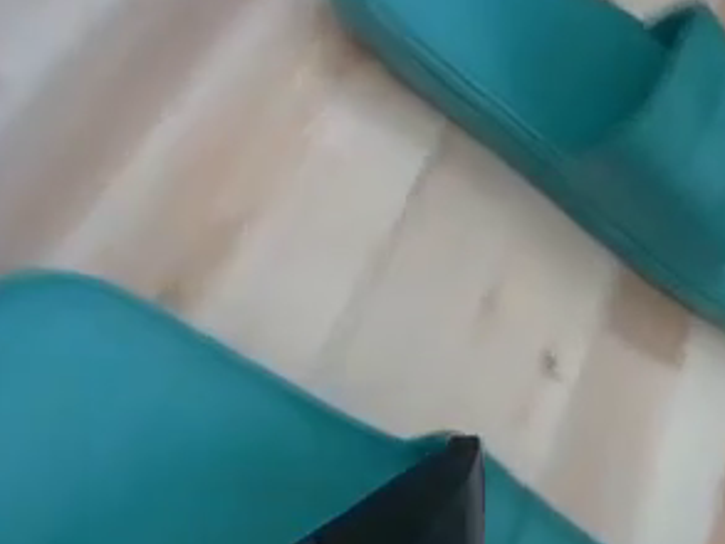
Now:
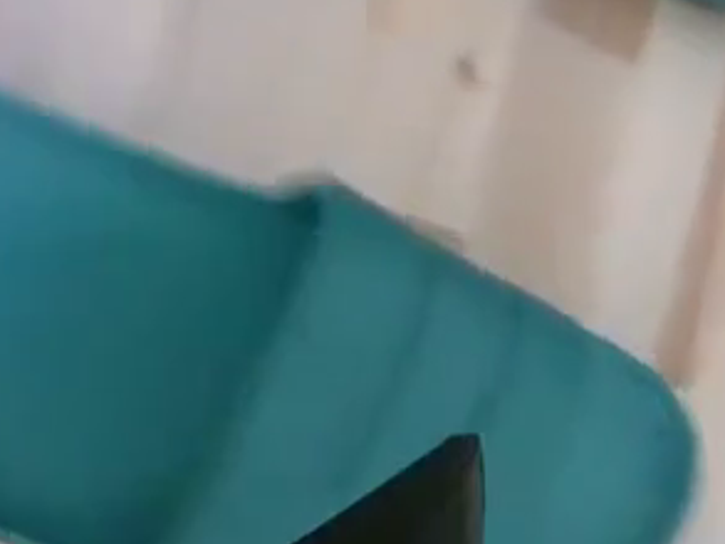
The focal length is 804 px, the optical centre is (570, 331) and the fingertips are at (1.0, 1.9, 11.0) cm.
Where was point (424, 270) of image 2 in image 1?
[518, 508]
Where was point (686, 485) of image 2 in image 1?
out of view
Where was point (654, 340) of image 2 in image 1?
out of view
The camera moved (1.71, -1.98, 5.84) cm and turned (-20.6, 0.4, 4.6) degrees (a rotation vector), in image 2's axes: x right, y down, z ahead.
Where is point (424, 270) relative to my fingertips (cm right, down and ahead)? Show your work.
In image 1: (518, 508)
Lens distortion: small
Without the rotation = (518, 508) rotated by (20.6, -0.4, -4.6) degrees = (516, 219)
Disparity in x = 516 - 424 = 92 px
Pixels from centre = 516 - 570 = -54 px
Depth = (focal length * move right - pixels from centre * move ahead) / disparity = (804 * 1.71 - (-54) * 5.84) / 92 = (1374.84 - (-315.36)) / 92 = 1690.2 / 92 = 18.4 cm
Right of the camera = (x - centre x) * depth / focal length = (424 - 570) * 18.4 / 804 = -3.3 cm
Down from the camera = (y - centre y) * depth / focal length = (270 - 331) * 18.4 / 804 = -1.4 cm
Offset = (right, down, depth) - fingertips = (-3.3, -1.4, 18.4) - (1.0, 1.9, 11.0) = (-4.3, -3.3, 7.4) cm
Between the fingers? no
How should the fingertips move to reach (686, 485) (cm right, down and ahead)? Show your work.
In image 1: out of view, so can't triangulate
Depth: about 23.5 cm
Right of the camera = (x - centre x) * depth / focal length = (686 - 570) * 23.5 / 804 = 3.4 cm
Down from the camera = (y - centre y) * depth / focal length = (485 - 331) * 23.5 / 804 = 4.5 cm
Offset = (right, down, depth) - fingertips = (3.4, 4.5, 23.5) - (1.0, 1.9, 11.0) = (2.4, 2.6, 12.5) cm
Between the fingers? no
